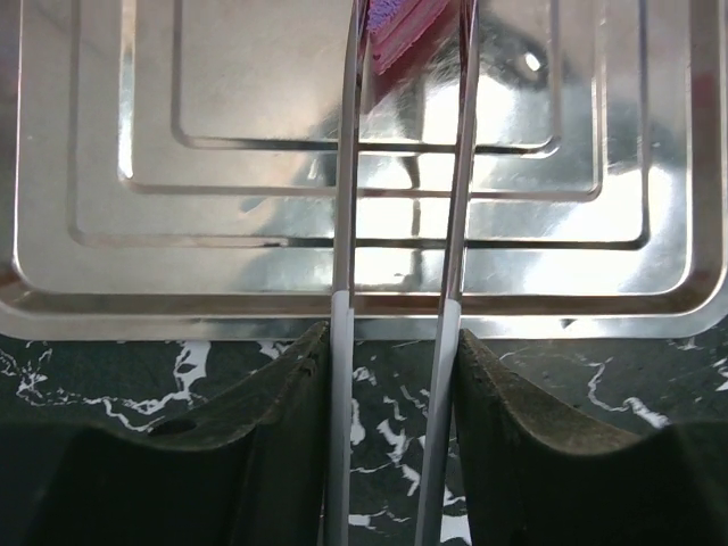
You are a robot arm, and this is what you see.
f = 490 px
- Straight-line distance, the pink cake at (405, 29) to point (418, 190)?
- They're about 7.1 cm apart.
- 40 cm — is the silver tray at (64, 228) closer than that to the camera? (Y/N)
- Y
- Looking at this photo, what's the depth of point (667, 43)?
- Maybe 22.8 cm.
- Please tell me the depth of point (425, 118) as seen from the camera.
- I'd estimate 22.7 cm.
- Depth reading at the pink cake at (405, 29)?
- It's about 21.7 cm away.
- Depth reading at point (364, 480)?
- About 22.1 cm from the camera.
